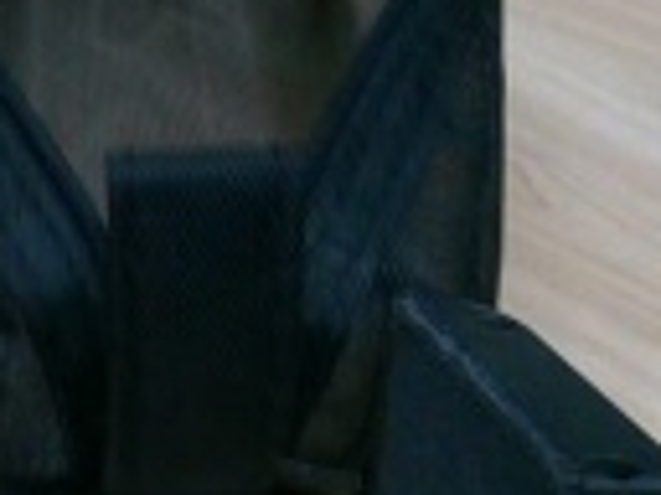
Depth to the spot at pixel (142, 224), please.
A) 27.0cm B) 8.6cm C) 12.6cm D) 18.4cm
B) 8.6cm
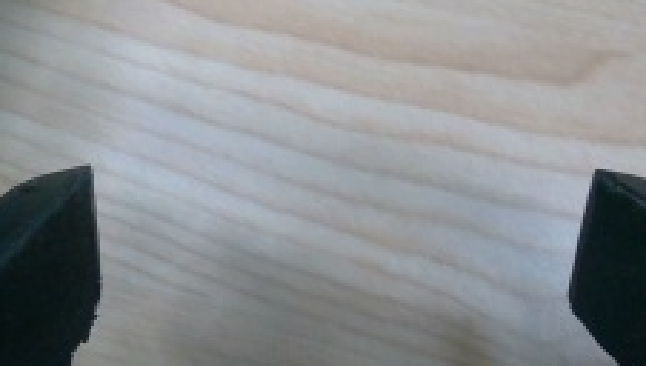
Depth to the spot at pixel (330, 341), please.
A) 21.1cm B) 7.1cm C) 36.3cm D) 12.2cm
D) 12.2cm
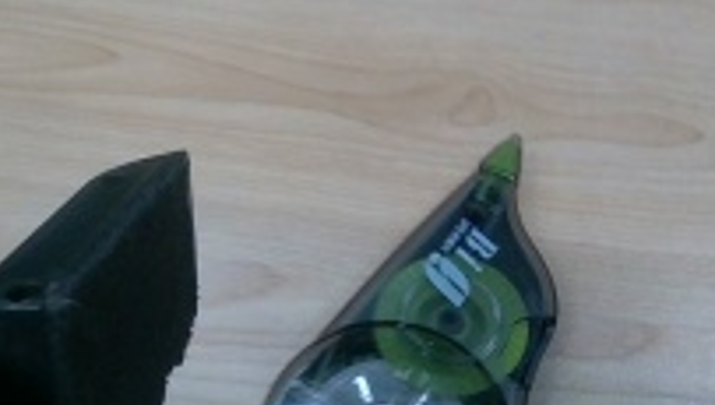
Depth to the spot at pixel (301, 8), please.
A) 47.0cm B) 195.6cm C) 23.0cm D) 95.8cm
C) 23.0cm
